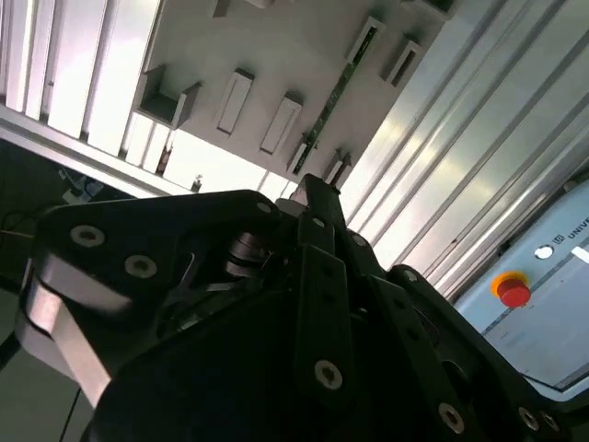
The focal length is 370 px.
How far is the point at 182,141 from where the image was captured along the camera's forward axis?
0.358 meters

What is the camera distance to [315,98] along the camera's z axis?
1.055 feet

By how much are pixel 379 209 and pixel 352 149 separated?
7.7 cm

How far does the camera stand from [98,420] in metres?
0.051

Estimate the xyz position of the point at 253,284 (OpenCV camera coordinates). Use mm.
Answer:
(-12, 19, 108)

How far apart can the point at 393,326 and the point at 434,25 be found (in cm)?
28.4

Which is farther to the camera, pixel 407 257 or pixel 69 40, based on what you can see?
pixel 407 257

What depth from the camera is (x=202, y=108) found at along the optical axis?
0.331 metres

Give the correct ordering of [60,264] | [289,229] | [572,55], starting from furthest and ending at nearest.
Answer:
1. [572,55]
2. [289,229]
3. [60,264]

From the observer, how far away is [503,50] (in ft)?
0.986

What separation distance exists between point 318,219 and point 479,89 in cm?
26.9

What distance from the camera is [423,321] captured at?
0.364 feet

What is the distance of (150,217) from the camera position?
8.9 centimetres

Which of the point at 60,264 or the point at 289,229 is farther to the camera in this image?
the point at 289,229

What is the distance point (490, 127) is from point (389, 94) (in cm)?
10.2

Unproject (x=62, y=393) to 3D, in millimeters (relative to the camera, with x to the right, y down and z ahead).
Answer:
(-880, 668, 1372)

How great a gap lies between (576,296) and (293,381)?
45.3 centimetres

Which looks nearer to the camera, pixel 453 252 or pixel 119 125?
pixel 119 125

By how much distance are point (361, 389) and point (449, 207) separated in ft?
1.125

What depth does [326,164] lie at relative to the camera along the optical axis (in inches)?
13.88

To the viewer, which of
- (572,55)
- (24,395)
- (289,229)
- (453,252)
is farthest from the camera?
(24,395)

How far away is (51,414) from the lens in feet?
4.312

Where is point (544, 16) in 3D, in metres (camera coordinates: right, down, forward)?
(0.200, -0.160, 0.286)
